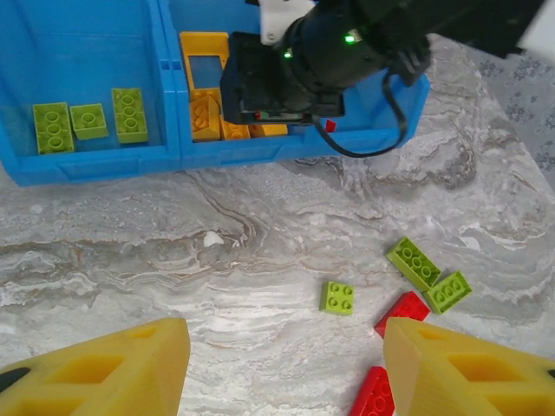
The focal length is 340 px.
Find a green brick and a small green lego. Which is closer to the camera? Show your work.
Green brick: at (411, 262), depth ≈ 41.8 cm
Small green lego: at (338, 295), depth ≈ 37.7 cm
Depths: 37.7 < 41.8
Answer: small green lego
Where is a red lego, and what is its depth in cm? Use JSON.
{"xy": [409, 307], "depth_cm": 39.4}
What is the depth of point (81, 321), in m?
0.316
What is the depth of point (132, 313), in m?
0.331
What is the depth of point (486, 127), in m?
0.595
